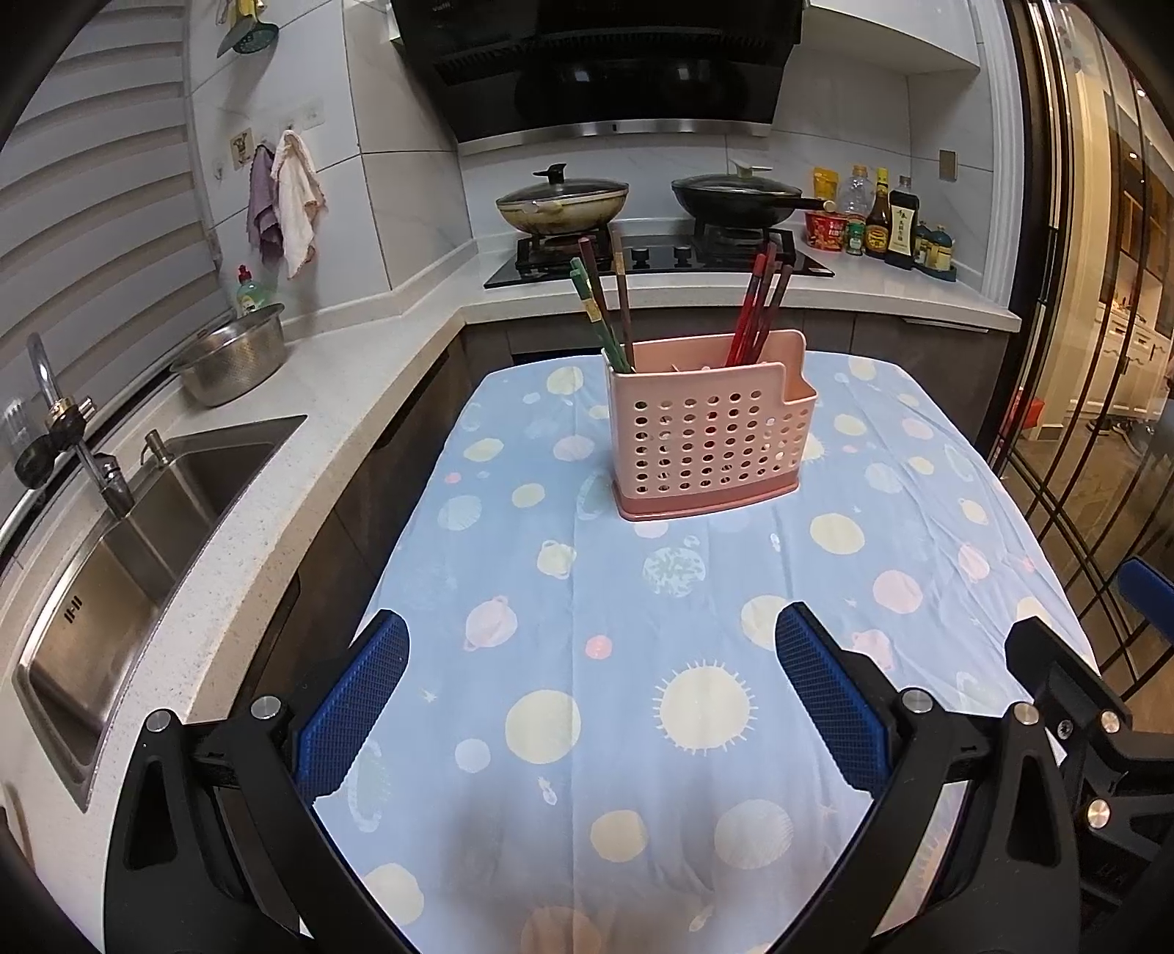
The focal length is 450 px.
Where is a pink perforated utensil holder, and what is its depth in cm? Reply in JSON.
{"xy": [703, 435], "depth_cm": 33.2}
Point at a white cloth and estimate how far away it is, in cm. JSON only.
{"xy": [299, 190], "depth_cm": 61.4}
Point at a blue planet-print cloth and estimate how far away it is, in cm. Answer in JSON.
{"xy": [593, 763], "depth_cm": 24.5}
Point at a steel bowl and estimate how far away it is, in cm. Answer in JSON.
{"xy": [234, 356], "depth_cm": 61.0}
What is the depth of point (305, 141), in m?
0.57
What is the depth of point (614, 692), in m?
0.28
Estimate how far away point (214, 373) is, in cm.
59.7
